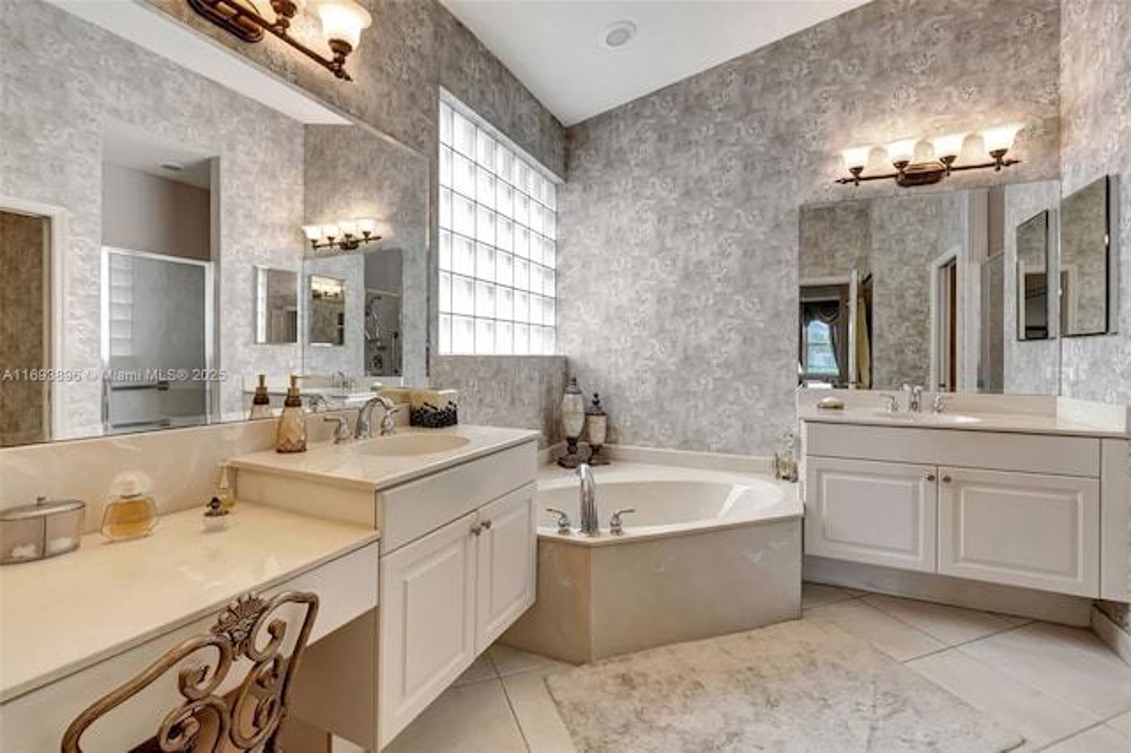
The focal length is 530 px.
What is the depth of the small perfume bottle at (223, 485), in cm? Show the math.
Edge pixels: (220, 466), (228, 511)
Physical span ≈ 11.5 cm
Span in pixels = √((228 − 220)² + (511 − 466)²) = 46 px
Depth = focal length × physical span ÷ span in pixels = 530 × 11.5 ÷ 46 = 132.5 cm
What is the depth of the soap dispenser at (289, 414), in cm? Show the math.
Edge pixels: (291, 376), (291, 453)
Physical span ≈ 22.7 cm
Span in pixels = 453 − 376 = 77 px
Depth = focal length × physical span ÷ span in pixels = 530 × 22.7 ÷ 77 = 156.2 cm
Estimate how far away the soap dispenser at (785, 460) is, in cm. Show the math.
Edge pixels: (788, 432), (788, 481)
Physical span ≈ 27.0 cm
Span in pixels = 481 − 432 = 49 px
Depth = focal length × physical span ÷ span in pixels = 530 × 27.0 ÷ 49 = 292.0 cm
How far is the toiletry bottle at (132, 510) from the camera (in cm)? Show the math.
Edge pixels: (129, 471), (128, 540)
Physical span ≈ 14.3 cm
Span in pixels = √((129 − 128)² + (540 − 471)²) = 69 px
Depth = focal length × physical span ÷ span in pixels = 530 × 14.3 ÷ 69 = 109.8 cm
